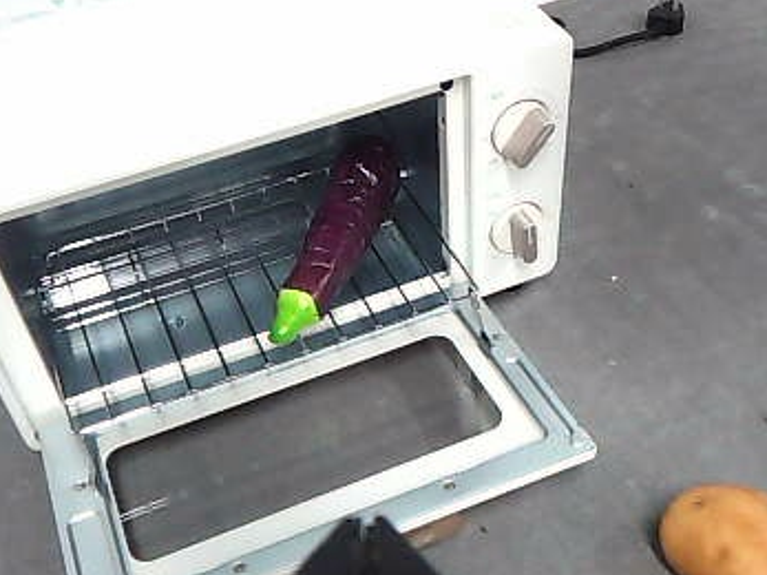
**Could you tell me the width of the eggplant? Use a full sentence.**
The eggplant has a width of 3.7 cm.

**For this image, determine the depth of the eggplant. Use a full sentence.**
Looking through the camera, the eggplant is about 61.1 cm away.

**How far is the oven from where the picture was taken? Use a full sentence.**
From the look of it, the oven is 57.1 cm from the camera.

